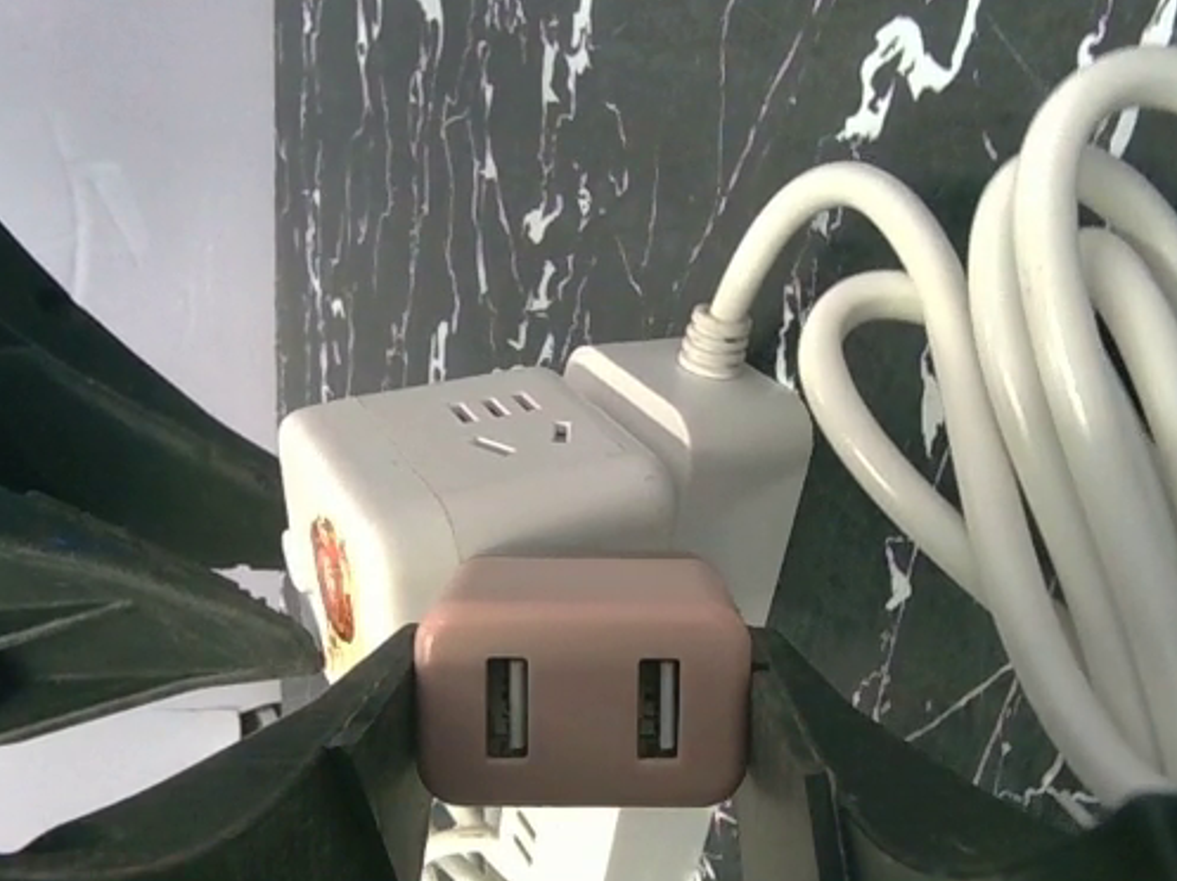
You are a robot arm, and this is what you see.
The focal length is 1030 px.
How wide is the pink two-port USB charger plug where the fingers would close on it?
3.9 centimeters
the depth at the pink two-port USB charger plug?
12.1 centimeters
